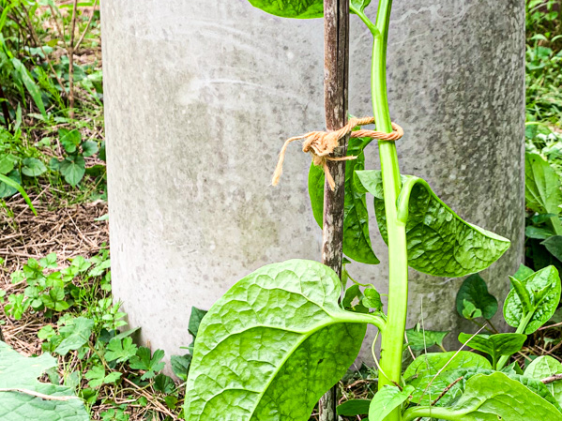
1. For this image, is the spot at (196, 212) less than 280 centimeters away from the camera?
Yep
2. Which one is less deep in the scene, the gray concrete compost bin or the thick green vine stem?
The thick green vine stem
3. At what distance from the camera does the knotted string on stake appear?
About 95.9 centimeters
4. What's the length of the vector from the gray concrete compost bin located at (274, 68) to the thick green vine stem located at (394, 222)?
About 29.3 centimeters
